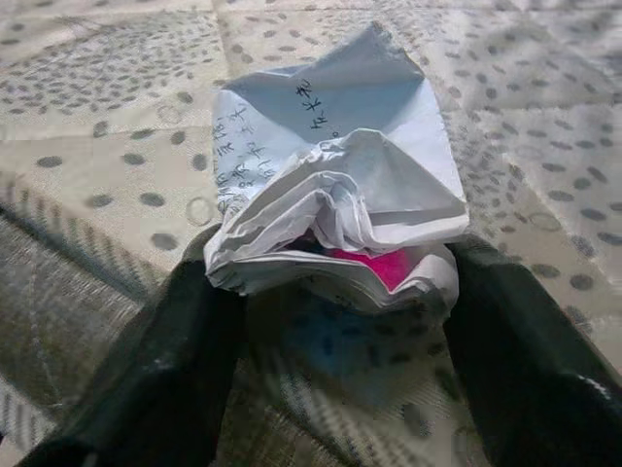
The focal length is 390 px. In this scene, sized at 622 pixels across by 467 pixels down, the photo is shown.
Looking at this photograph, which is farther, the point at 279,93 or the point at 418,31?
the point at 418,31

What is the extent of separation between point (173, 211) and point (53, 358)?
1.91 inches

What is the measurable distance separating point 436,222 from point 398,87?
4.6 cm

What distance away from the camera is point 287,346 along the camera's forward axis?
0.289ft

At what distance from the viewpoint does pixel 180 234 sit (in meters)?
0.11

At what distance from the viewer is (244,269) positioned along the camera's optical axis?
2.78 inches

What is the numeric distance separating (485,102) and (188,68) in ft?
0.43

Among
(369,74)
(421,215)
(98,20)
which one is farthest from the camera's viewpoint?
(98,20)

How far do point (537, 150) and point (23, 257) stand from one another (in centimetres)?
17.8

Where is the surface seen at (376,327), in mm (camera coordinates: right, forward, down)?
(15, 92, 22)

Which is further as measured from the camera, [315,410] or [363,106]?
[363,106]

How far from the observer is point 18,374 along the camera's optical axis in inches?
4.27

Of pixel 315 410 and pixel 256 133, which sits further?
pixel 256 133

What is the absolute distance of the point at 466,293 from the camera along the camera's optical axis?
0.08 m

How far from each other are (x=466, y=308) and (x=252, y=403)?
0.05m

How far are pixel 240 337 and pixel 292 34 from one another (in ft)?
0.56

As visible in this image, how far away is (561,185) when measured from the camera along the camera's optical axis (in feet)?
0.47

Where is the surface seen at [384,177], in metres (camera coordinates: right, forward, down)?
(0.015, 0.083, -0.012)

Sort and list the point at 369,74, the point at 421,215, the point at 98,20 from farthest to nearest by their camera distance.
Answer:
the point at 98,20 > the point at 369,74 > the point at 421,215

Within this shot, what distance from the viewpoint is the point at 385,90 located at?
0.11 m

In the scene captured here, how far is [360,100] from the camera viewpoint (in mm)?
108

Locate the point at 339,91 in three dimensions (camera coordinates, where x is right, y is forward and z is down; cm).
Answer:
(0.8, 10.9, -3.9)

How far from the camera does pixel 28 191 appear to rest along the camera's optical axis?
12.0cm
